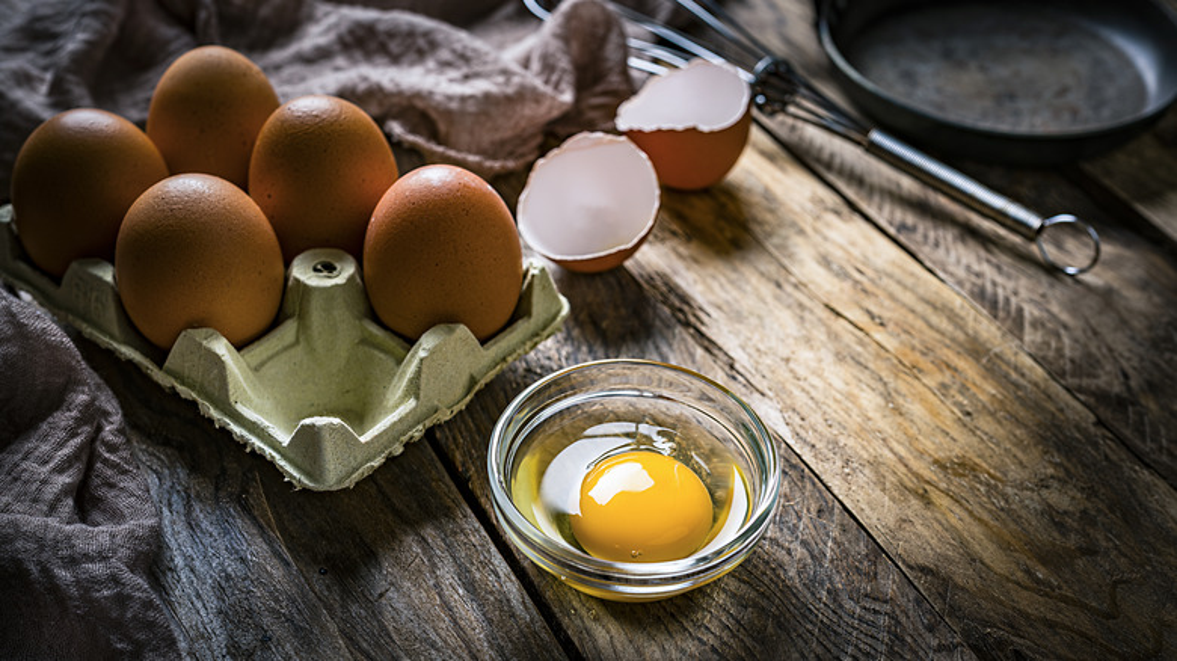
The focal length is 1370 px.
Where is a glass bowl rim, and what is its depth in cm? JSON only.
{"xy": [634, 569], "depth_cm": 35.0}
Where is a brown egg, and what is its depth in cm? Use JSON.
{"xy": [442, 254], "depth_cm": 39.5}
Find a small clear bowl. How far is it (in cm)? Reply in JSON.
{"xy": [648, 411], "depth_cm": 41.2}
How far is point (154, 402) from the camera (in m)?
0.420
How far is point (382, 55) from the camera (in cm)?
53.9
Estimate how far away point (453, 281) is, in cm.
40.0
